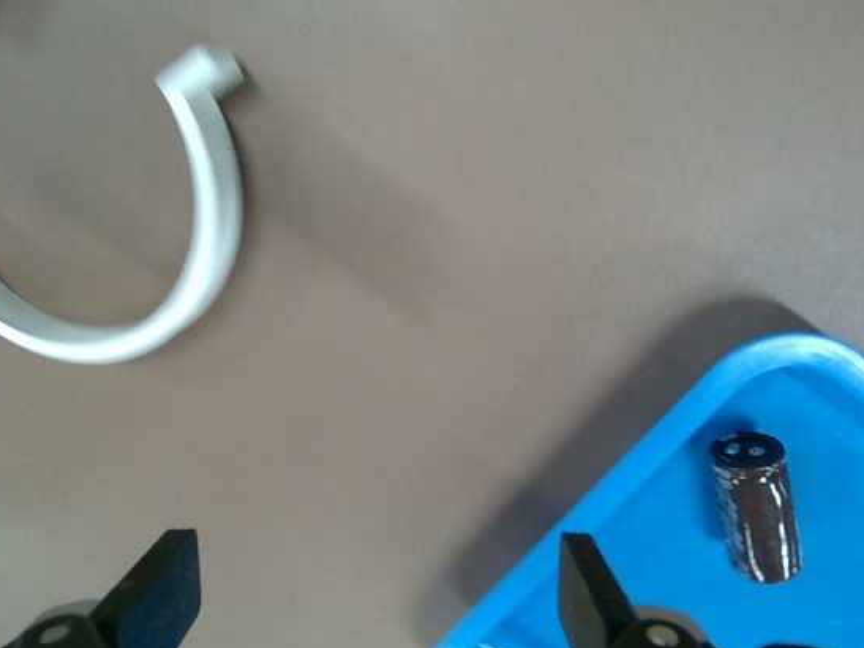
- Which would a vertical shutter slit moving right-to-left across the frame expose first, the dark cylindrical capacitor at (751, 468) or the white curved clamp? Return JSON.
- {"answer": "the dark cylindrical capacitor"}
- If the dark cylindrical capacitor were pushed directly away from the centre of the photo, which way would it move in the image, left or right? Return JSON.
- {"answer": "right"}
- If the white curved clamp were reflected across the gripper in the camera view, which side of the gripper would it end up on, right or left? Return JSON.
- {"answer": "right"}
